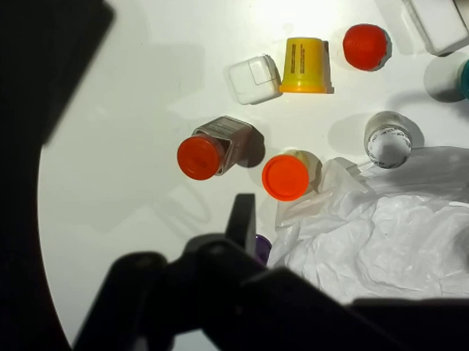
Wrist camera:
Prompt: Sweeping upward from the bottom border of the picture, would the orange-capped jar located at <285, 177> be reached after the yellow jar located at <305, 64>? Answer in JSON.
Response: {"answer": "no"}

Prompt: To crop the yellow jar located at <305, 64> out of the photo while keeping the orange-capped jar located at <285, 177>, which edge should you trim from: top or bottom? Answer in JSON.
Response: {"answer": "top"}

